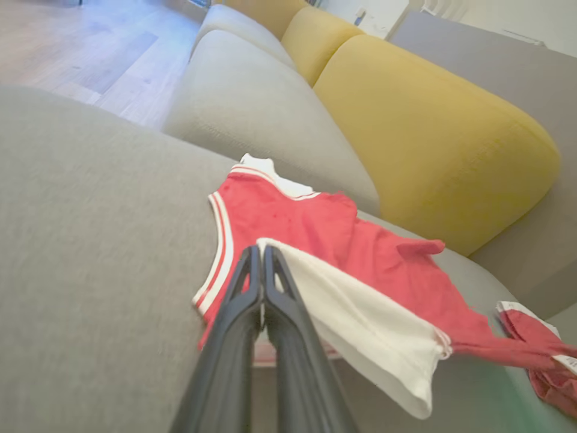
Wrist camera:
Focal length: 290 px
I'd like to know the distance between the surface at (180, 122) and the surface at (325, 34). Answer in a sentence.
The estimated distance from the surface at (325, 34) to the surface at (180, 122) is 1.418 m.
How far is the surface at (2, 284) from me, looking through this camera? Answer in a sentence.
Along the camera's viewing axis, the surface at (2, 284) is 0.157 m out.
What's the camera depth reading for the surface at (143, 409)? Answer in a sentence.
Seen from the camera, the surface at (143, 409) lies at a depth of 0.154 m.
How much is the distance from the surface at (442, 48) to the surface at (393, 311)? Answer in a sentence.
Between the surface at (442, 48) and the surface at (393, 311), the distance is 1.538 m.
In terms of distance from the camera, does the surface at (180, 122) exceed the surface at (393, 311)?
yes
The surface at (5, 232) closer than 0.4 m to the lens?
yes
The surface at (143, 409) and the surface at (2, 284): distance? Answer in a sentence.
The segment joining the surface at (143, 409) and the surface at (2, 284) has a length of 0.115 m.
